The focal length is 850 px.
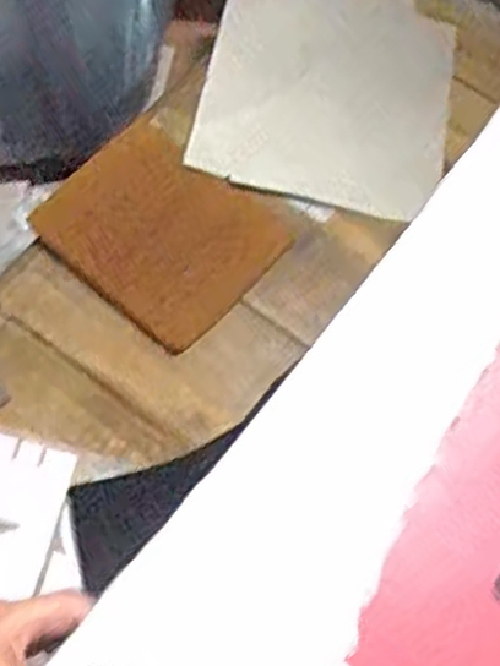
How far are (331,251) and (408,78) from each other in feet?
0.700

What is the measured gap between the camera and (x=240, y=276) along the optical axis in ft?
2.306

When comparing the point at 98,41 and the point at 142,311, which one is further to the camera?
the point at 98,41

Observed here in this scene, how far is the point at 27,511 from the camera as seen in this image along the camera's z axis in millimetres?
630

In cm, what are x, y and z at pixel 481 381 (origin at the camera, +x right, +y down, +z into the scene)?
(12.0, 2.5, 45.4)

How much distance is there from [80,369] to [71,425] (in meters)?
0.045

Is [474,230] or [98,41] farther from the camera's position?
[98,41]

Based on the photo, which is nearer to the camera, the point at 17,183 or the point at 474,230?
the point at 474,230

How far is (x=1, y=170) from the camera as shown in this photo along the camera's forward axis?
2.719 feet

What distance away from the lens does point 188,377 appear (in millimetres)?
659

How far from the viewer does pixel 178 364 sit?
666 mm

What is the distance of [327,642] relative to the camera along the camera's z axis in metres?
0.385

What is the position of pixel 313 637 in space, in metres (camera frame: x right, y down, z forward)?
(0.028, 0.136, 0.385)

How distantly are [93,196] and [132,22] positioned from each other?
0.199m

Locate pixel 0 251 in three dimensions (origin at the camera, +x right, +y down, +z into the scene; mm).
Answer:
(-251, -82, 842)

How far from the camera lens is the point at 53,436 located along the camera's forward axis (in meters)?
0.645

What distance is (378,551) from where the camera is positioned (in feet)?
1.327

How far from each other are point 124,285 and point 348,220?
200 mm

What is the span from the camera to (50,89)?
78.4 centimetres

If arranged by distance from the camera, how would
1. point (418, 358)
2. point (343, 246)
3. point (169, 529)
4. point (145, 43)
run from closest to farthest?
point (169, 529) → point (418, 358) → point (343, 246) → point (145, 43)

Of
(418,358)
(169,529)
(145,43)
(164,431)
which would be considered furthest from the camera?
(145,43)

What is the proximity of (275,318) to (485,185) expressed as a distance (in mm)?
226
